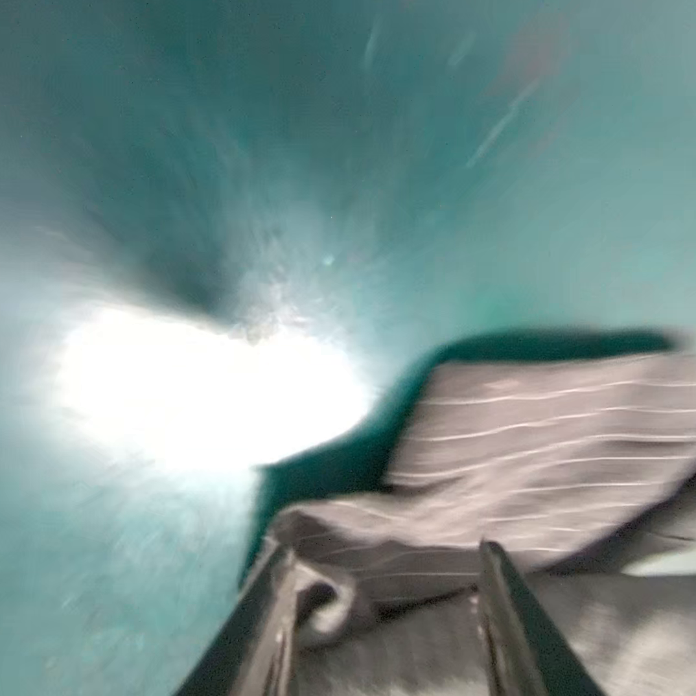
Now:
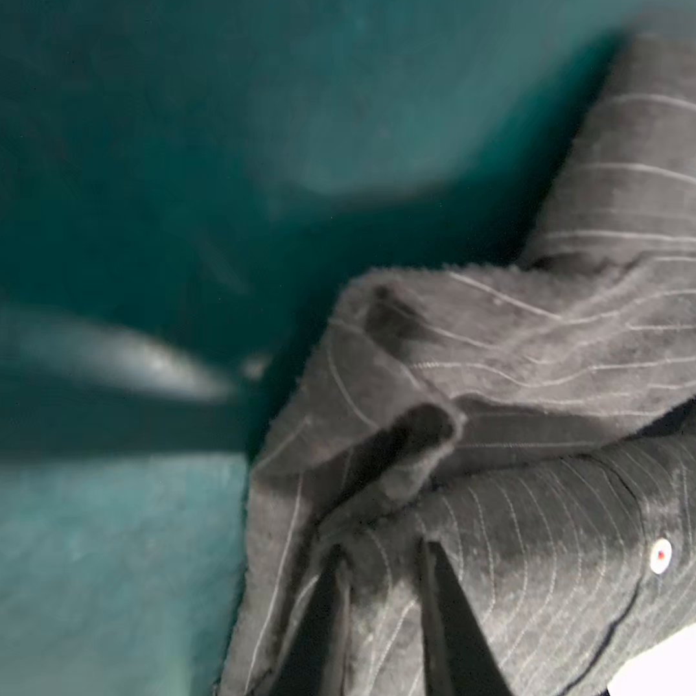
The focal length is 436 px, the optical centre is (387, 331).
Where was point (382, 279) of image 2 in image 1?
[292, 509]
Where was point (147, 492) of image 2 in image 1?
[179, 610]
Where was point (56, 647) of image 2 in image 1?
out of view
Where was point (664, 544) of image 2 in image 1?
hidden
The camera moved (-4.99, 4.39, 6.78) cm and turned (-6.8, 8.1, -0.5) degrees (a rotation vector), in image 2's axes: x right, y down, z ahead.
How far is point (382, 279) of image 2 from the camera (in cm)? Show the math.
In image 1: (292, 509)
Lens distortion: small, but non-square pixels can throw off triangulation
Depth ≈ 7.4 cm
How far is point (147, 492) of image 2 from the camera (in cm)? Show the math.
In image 1: (179, 610)
Lens distortion: small, but non-square pixels can throw off triangulation
Depth ≈ 8.3 cm
